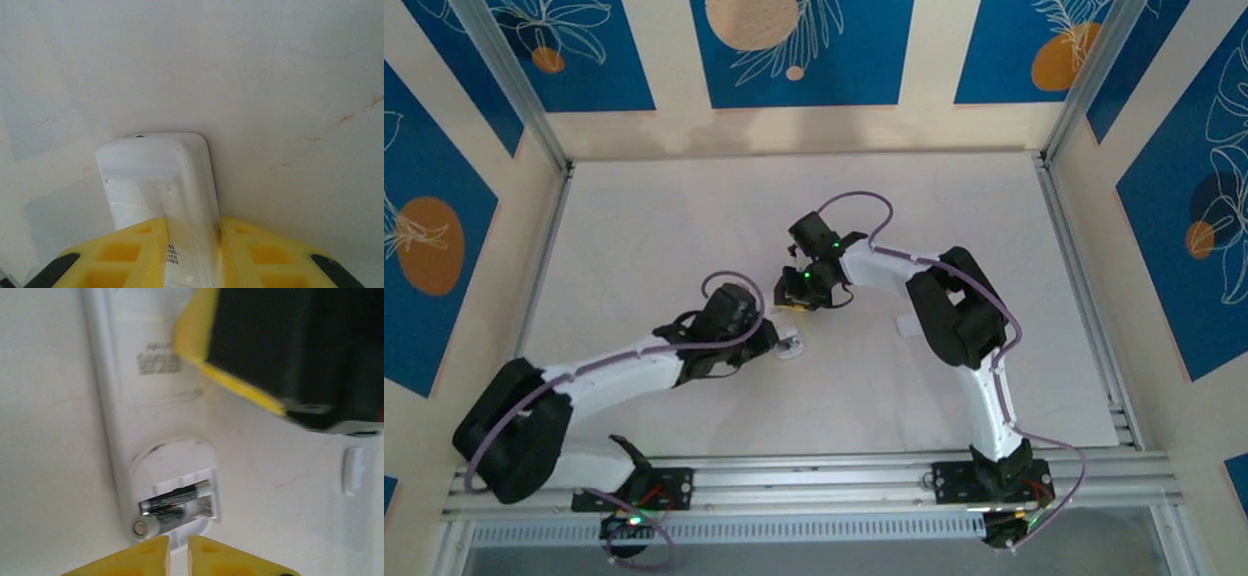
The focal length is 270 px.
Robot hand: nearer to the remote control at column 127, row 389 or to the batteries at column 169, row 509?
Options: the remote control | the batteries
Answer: the batteries
